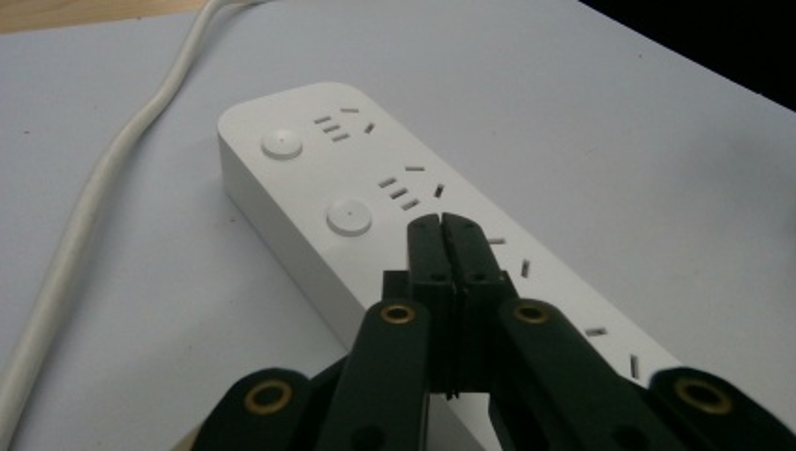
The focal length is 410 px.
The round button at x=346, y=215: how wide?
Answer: 1.4 cm
